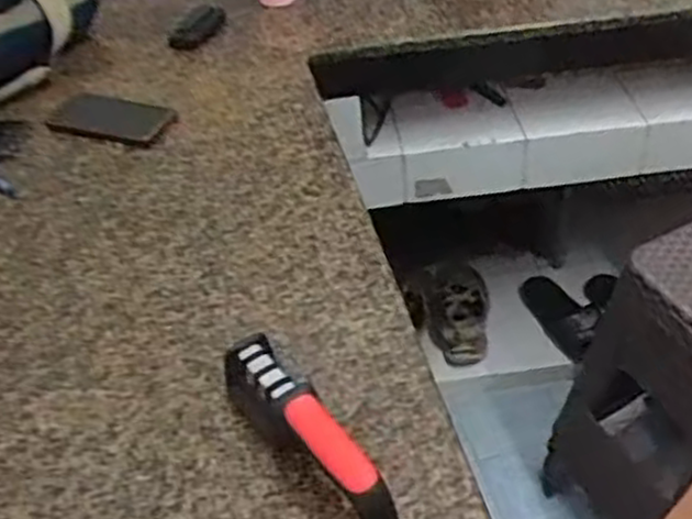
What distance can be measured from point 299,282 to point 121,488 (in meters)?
0.268

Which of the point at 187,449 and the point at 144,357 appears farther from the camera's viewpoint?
the point at 144,357

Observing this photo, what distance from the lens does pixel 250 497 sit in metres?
0.679

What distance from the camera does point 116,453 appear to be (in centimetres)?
72.2

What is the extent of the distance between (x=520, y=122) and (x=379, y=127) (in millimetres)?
232

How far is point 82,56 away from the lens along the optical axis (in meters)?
1.279

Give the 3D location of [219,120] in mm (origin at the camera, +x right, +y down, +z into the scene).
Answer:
(-167, -184, 1125)

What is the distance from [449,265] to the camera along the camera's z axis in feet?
6.229

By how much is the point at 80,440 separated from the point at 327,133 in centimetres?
49.4

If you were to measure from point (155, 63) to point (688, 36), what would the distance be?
79.1 cm

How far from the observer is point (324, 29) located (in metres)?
1.277

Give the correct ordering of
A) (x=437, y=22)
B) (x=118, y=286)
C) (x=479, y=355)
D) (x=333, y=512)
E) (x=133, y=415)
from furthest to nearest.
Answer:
1. (x=479, y=355)
2. (x=437, y=22)
3. (x=118, y=286)
4. (x=133, y=415)
5. (x=333, y=512)

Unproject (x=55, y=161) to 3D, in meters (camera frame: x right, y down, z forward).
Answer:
(-0.364, -0.123, 1.075)

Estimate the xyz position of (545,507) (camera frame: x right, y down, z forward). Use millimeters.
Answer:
(381, 473, 1641)

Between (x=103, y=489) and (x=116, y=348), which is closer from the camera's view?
(x=103, y=489)

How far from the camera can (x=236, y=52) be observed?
1236 millimetres

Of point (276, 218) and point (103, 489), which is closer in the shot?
point (103, 489)

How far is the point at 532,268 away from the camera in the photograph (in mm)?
1962

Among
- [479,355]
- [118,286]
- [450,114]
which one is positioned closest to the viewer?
[118,286]

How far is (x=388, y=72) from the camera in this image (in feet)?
4.187

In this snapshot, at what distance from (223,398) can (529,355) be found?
3.819 ft

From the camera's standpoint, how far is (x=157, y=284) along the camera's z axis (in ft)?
2.907

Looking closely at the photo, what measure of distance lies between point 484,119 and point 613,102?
0.671ft
